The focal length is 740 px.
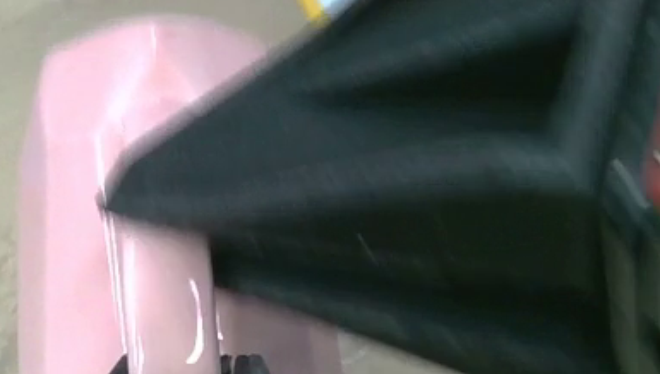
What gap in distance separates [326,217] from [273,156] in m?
0.01

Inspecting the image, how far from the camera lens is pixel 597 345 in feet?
0.33

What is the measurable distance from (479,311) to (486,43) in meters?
0.04

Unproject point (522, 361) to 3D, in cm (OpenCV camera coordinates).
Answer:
(2.6, 2.4, 10.4)

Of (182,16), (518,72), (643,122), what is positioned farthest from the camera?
(182,16)

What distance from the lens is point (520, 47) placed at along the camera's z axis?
0.332ft

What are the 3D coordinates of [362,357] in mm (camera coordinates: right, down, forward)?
(14, 75, 323)

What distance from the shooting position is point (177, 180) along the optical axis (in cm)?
11.6

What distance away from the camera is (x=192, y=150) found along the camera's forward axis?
0.12 metres

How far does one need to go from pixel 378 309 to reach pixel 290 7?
0.39 m

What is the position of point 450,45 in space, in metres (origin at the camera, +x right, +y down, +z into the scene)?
(0.016, -0.019, 0.106)

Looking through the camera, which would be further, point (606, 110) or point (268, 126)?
point (268, 126)

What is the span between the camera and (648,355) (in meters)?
0.09

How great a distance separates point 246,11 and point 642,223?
42.2 centimetres

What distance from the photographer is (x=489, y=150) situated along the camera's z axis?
93 mm

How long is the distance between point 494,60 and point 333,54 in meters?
0.03

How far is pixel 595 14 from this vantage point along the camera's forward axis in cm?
9.2

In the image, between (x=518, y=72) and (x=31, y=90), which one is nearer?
(x=518, y=72)

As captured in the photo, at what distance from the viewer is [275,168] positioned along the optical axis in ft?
0.36

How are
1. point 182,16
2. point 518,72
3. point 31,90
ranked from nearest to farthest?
1. point 518,72
2. point 31,90
3. point 182,16

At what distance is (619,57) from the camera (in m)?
0.09
